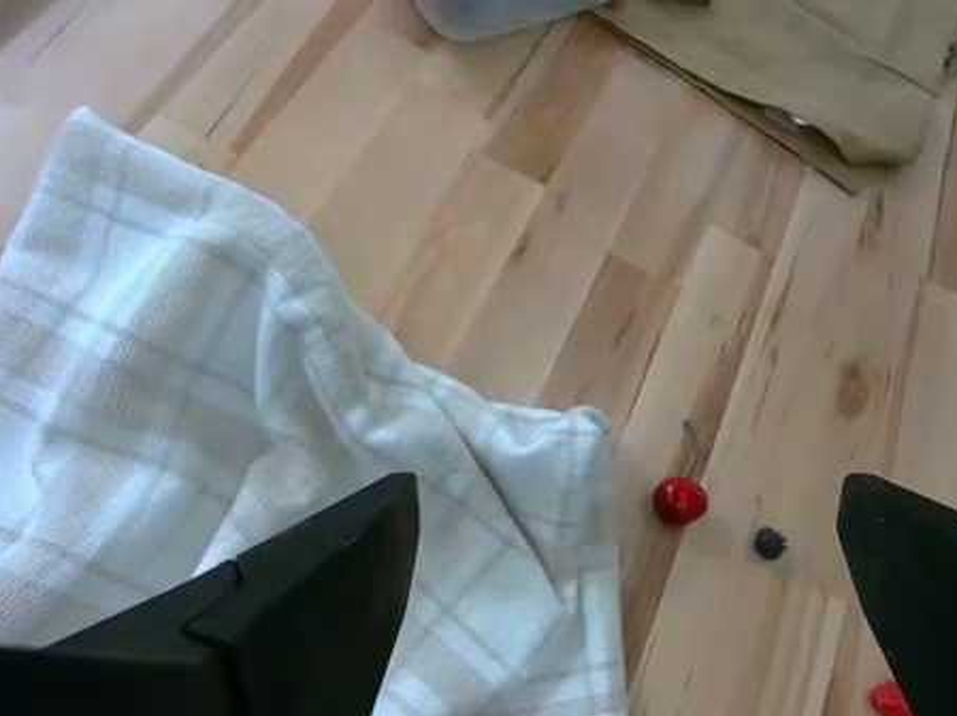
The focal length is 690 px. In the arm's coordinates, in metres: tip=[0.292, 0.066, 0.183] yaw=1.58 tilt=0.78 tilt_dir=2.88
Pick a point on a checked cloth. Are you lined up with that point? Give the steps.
Checked cloth: at (195, 405)
Going straight down, the gripper lands at: (495, 609)
Gap right in the image ≈ -0.112 m
Gap up in the image ≈ 0.063 m
Image right, in the arm's axes = (cos(yaw), sin(yaw)) = (cos(1.58), sin(1.58)) = (-0.009, 1.000)
Image up, in the arm's axes = (-sin(yaw), cos(yaw)) = (-1.000, -0.009)
Move = gap right × image right + gap up × image up = -0.112 × (-0.009, 1.000) + 0.063 × (-1.000, -0.009) = (-0.062, -0.113) m
Target = tip + move = (0.292, 0.066) + (-0.062, -0.113) = (0.230, -0.047) m
Distance to move = √((-0.062)² + (-0.113)²) = 0.129 m
Lined up (within 0.02 m)? 0.129 ≥ 0.02, so no
